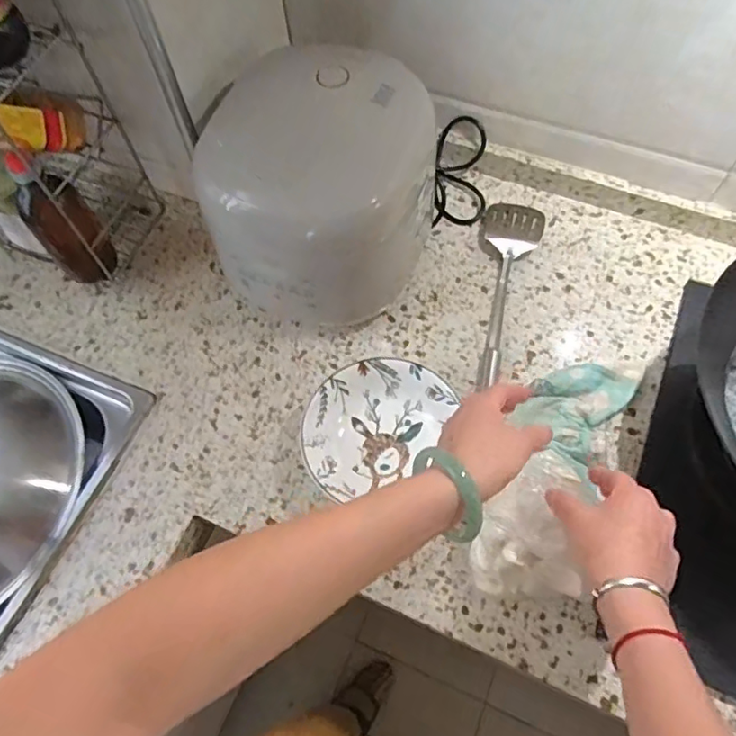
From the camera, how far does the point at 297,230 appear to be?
0.600 metres

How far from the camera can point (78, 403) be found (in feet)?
2.194

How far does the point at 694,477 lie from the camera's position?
60.6 centimetres

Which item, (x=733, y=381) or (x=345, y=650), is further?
(x=345, y=650)

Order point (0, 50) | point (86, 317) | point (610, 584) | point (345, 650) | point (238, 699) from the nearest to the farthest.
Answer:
point (610, 584) → point (0, 50) → point (86, 317) → point (238, 699) → point (345, 650)

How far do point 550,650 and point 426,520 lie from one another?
295 mm

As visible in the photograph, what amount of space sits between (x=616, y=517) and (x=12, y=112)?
62.9 cm

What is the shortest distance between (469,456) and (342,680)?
106.1cm

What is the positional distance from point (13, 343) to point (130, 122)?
31.2 cm

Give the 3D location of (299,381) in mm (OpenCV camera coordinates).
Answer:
(-82, 17, 678)

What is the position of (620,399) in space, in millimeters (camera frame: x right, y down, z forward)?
(285, 36, 639)

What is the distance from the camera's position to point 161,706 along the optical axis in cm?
24.7

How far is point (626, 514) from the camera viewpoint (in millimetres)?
399

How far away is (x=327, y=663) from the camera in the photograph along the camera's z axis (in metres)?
1.239

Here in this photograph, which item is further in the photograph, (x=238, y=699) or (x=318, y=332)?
(x=238, y=699)

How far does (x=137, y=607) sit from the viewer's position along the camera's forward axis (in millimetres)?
256

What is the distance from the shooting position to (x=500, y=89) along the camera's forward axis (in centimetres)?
71.9

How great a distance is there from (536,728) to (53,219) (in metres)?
1.239

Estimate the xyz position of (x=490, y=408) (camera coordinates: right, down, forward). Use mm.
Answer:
(94, 31, 432)

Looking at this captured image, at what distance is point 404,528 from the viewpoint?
13.31 inches

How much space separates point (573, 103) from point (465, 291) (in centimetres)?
26.1

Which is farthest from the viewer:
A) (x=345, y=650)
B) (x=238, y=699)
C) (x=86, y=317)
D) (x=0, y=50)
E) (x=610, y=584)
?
(x=345, y=650)

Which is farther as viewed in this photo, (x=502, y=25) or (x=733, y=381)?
(x=502, y=25)
